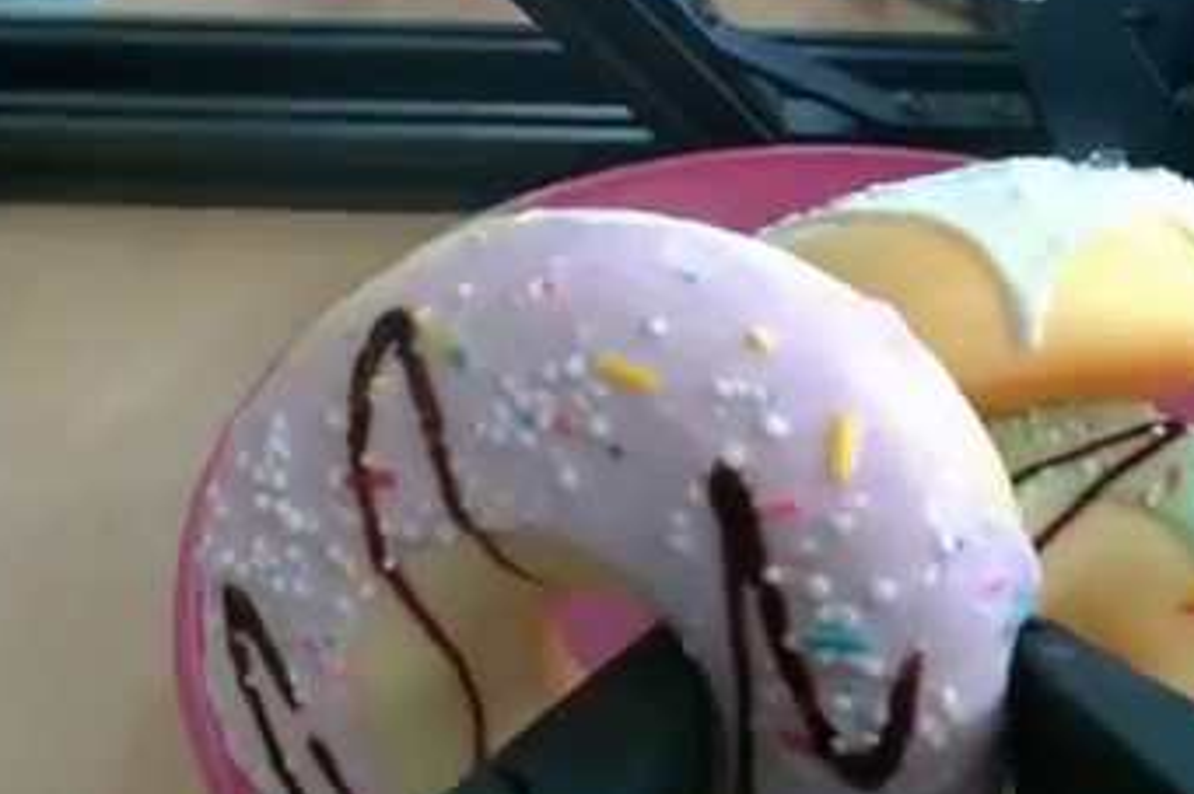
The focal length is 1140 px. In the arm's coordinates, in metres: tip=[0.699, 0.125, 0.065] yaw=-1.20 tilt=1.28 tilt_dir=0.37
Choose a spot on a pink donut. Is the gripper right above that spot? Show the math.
Pink donut: pixel (618, 550)
Spot straight below the gripper: (867, 662)
Error right in the picture ≈ -0.021 m
Error up in the picture ≈ -0.006 m (measured in the arm's xy plane; from this camera angle, the point appears above the landing spot)
Picture right, in the arm's axes = (cos(yaw), sin(yaw)) = (cos(-1.20), sin(-1.20)) = (0.362, -0.932)
Picture up, in the arm's axes = (-sin(yaw), cos(yaw)) = (0.932, 0.362)
Move = error right · picture right + error up · picture up = -0.021 · (0.362, -0.932) + (-0.006) · (0.932, 0.362) = (-0.013, 0.017) m
Target = tip + move = (0.699, 0.125) + (-0.013, 0.017) = (0.686, 0.142) m
Distance to move = √((-0.013)² + 0.017²) = 0.021 m
Lined up (within 0.02 m)? 0.021 ≥ 0.02, so no
